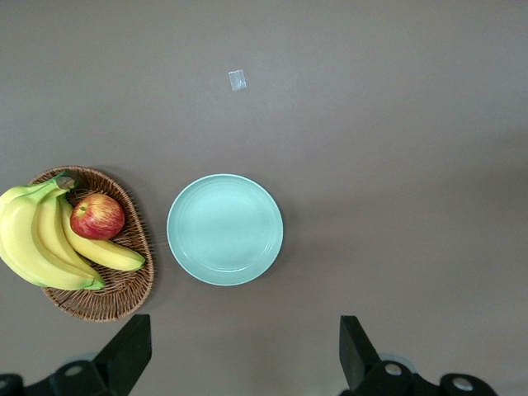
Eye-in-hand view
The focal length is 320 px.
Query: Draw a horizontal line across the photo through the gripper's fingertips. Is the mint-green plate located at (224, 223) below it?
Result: no
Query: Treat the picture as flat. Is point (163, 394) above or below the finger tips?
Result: below
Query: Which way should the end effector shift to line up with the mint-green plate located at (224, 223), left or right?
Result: left
